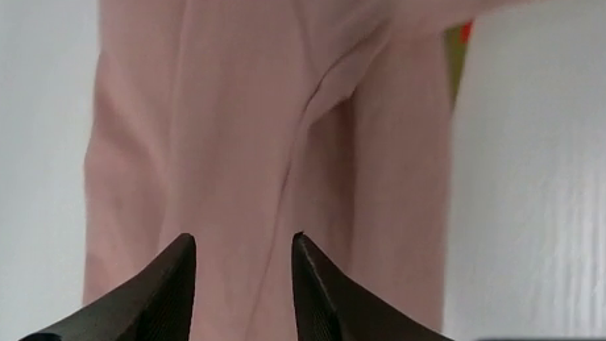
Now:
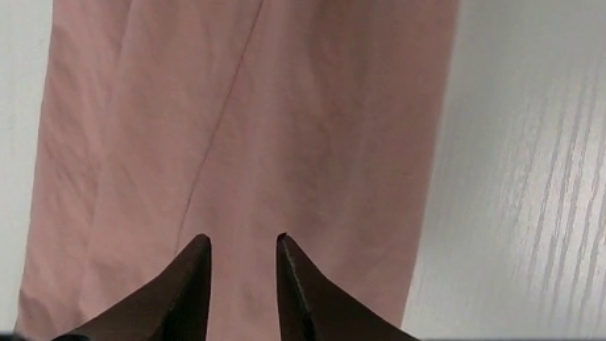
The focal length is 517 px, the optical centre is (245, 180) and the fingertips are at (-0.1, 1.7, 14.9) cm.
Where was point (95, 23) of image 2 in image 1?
[126, 259]
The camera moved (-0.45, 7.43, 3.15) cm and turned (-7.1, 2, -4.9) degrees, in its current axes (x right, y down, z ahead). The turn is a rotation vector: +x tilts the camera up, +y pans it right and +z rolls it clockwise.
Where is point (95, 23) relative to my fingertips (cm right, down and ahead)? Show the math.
Same point in image 1: (126, 259)
Lens distortion: small
Corrected for the turn = (126, 259) rotated by (7.1, -2, 4.9) degrees = (105, 184)
Shift in y = 184 - 23 = 161 px
Pixels from centre = 184 - 180 = 4 px
Depth = (focal length * move down - pixels from centre * move ahead) / shift = (517 * 7.43 - 4 * 3.15) / 161 = (3841.31 - 12.6) / 161 = 3828.71 / 161 = 23.8 cm
Right of the camera = (x - centre x) * depth / focal length = (95 - 245) * 23.8 / 517 = -6.9 cm
Down from the camera = (y - centre y) * depth / focal length = (23 - 180) * 23.8 / 517 = -7.2 cm
From the fingertips = (right, down, depth) - fingertips = (-6.9, -7.2, 23.8) - (-0.1, 1.7, 14.9) = (-6.8, -8.9, 8.9) cm
If I closed now, would that point be between the fingertips? no
